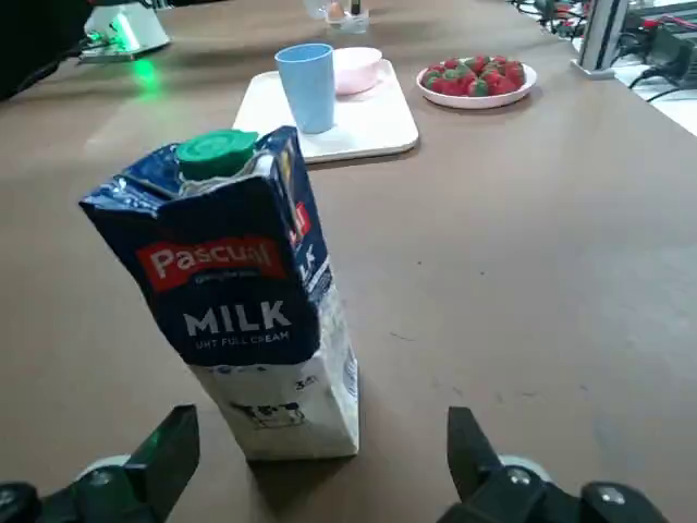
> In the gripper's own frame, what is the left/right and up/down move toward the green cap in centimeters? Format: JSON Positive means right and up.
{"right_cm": -4.3, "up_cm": 9.6}
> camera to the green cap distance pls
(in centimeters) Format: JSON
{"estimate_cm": 16.6}
